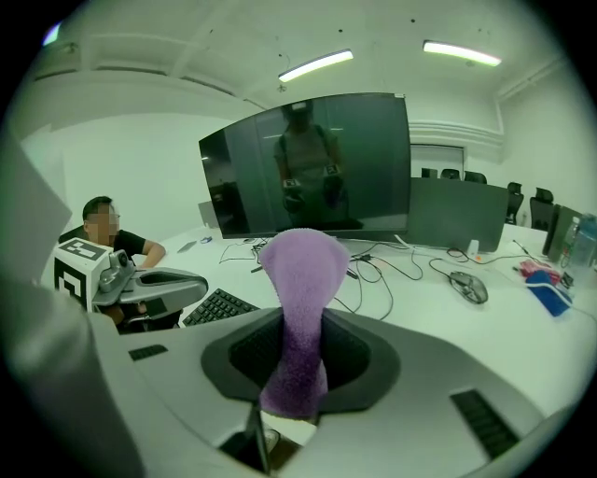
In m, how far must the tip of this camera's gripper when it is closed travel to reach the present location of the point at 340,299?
0.23

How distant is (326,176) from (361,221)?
5.96 inches

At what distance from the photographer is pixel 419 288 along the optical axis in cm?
27.4

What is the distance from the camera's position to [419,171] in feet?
6.60

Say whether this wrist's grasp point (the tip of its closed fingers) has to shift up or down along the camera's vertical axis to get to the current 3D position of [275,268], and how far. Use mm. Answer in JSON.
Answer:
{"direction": "up", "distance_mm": 29}

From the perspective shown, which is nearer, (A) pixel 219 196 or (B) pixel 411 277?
(B) pixel 411 277

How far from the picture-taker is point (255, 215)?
43.1 centimetres

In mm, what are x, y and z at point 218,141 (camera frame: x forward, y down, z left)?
(350, -308, 255)

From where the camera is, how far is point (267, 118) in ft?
0.98

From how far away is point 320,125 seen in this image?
0.28 metres

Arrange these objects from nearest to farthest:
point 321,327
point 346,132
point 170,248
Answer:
point 321,327, point 346,132, point 170,248

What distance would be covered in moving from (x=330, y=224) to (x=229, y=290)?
0.35 m

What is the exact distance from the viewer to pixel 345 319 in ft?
0.25

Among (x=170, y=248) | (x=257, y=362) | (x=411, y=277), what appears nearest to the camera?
(x=257, y=362)

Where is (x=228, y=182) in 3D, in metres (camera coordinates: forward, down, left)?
(0.403, -0.184, 0.232)

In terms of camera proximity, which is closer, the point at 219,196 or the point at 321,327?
the point at 321,327

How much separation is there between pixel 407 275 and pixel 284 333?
1.247 ft

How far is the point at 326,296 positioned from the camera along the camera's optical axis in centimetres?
10.1

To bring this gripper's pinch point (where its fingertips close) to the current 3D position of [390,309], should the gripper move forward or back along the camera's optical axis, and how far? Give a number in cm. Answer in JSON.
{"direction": "forward", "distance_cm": 13.8}

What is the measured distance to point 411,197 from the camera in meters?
0.39

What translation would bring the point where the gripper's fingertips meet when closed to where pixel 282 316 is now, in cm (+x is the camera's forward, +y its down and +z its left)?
(-1.3, 0.2, 0.6)

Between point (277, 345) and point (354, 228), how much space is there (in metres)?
0.35

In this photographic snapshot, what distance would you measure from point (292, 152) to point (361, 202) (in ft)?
0.72

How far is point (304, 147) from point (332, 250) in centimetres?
31.2

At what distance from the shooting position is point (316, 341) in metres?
0.09

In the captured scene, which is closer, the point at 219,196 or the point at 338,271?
the point at 338,271

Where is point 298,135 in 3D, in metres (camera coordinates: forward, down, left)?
(0.306, -0.261, 0.004)
